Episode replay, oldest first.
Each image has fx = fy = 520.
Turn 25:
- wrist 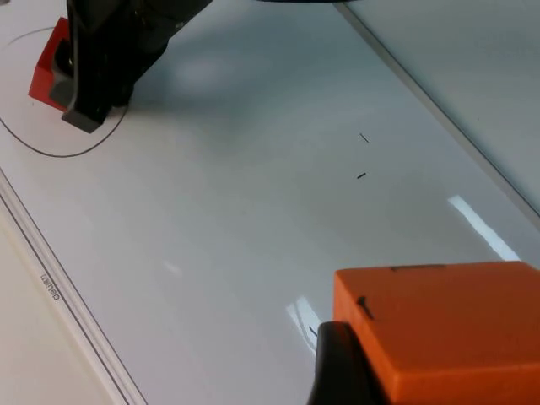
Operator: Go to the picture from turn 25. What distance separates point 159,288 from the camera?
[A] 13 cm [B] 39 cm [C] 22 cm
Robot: B
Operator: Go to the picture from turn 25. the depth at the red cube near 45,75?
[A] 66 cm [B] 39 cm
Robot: B
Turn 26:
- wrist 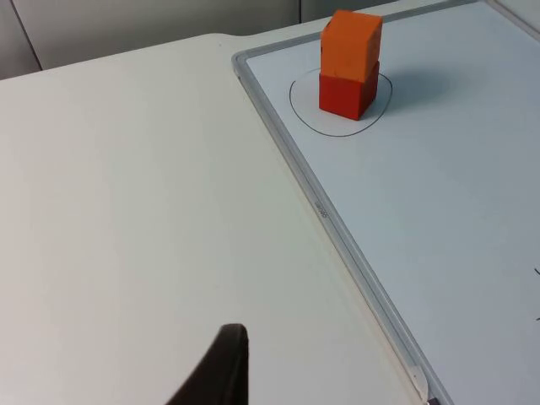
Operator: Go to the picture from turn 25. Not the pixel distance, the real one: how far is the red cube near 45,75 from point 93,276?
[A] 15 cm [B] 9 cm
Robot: A
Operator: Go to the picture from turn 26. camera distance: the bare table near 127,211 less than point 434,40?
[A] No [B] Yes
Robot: B
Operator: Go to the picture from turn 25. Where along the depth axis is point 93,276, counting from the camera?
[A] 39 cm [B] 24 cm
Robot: A
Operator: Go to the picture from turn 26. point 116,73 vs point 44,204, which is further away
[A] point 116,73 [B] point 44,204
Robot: A
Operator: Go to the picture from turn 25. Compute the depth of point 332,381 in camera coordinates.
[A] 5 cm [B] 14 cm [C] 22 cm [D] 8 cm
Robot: D
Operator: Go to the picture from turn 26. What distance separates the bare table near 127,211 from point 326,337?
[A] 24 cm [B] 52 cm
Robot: A
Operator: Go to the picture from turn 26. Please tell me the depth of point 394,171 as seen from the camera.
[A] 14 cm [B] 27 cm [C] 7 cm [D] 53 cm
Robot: D
